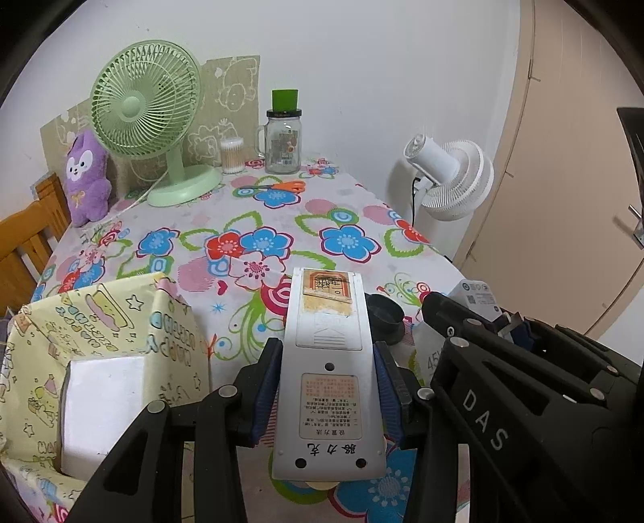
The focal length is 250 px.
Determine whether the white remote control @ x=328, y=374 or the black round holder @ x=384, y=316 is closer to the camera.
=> The white remote control.
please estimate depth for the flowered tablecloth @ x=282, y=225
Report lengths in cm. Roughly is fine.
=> Around 35 cm.
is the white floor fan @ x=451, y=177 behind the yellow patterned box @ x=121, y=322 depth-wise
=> Yes.
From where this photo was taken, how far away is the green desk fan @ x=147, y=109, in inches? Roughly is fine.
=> Around 9 in.
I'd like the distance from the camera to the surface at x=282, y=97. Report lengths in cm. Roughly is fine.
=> Around 38 cm.
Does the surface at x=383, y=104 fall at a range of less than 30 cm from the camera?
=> No.
